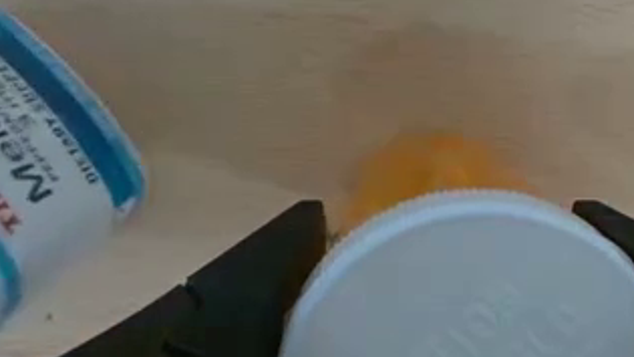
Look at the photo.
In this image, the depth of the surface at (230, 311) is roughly 2.8 in.
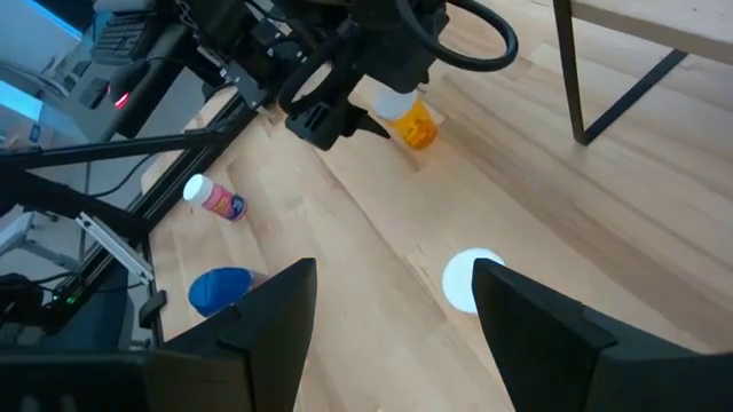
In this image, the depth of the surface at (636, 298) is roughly 9.9 in.
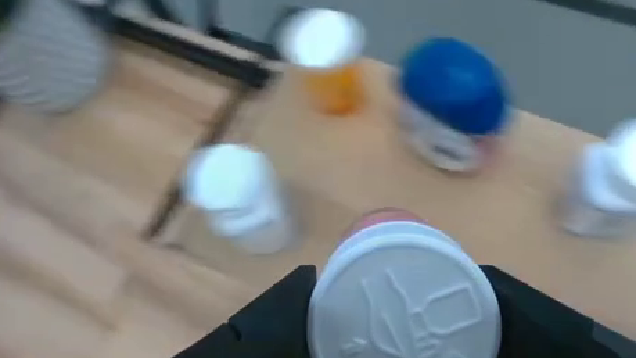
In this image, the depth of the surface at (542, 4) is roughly 59.5 in.
